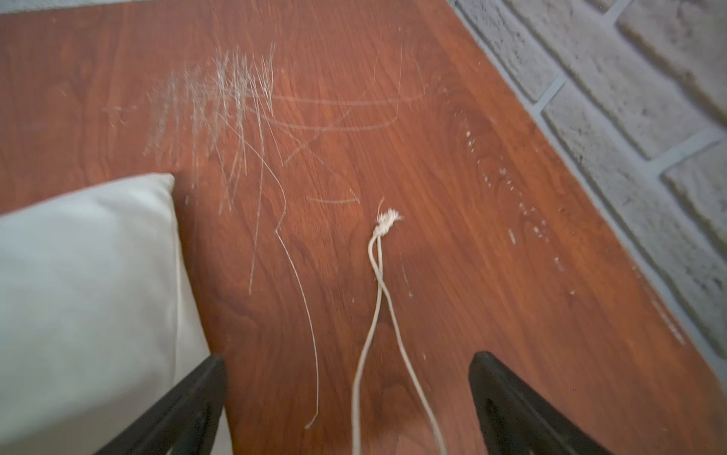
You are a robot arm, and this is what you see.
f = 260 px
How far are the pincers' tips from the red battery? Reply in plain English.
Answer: I don't see any red battery in this image.
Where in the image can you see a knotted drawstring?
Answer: (x=377, y=276)
